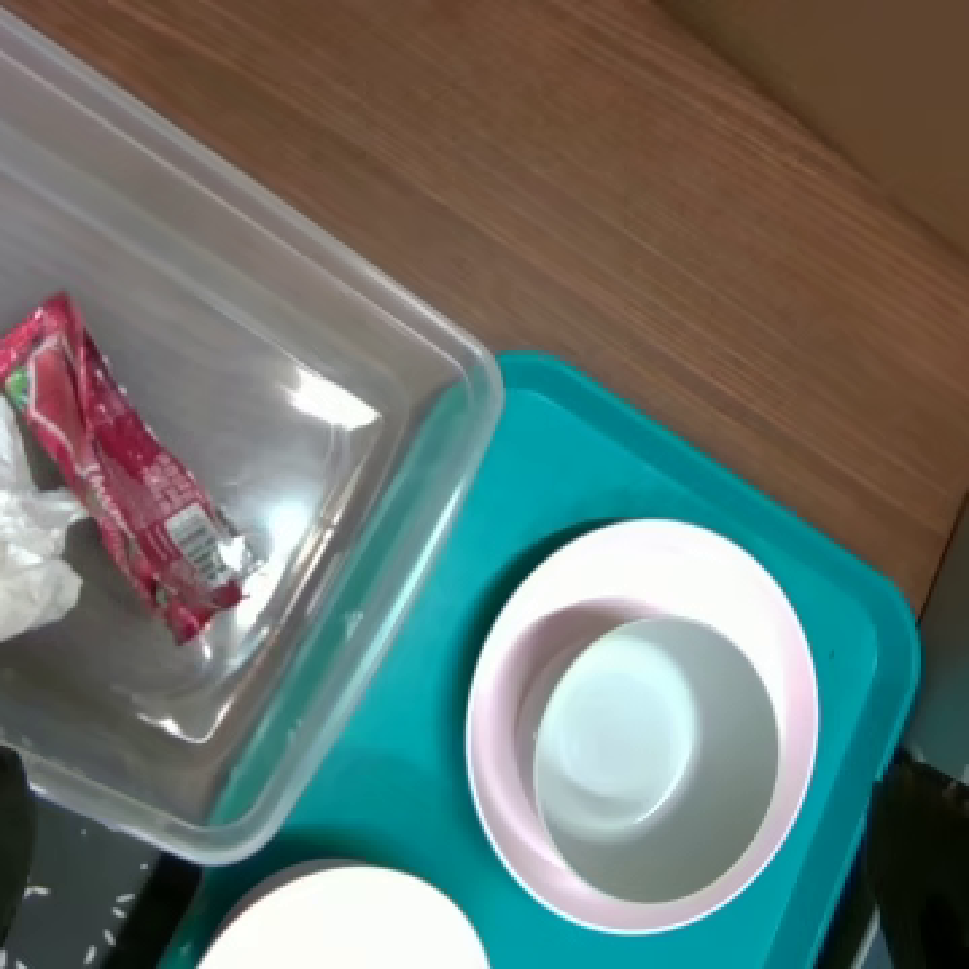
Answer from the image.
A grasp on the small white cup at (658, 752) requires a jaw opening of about 0.12 meters.
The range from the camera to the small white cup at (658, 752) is 0.42 meters.
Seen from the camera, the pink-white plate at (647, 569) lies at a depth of 0.42 meters.
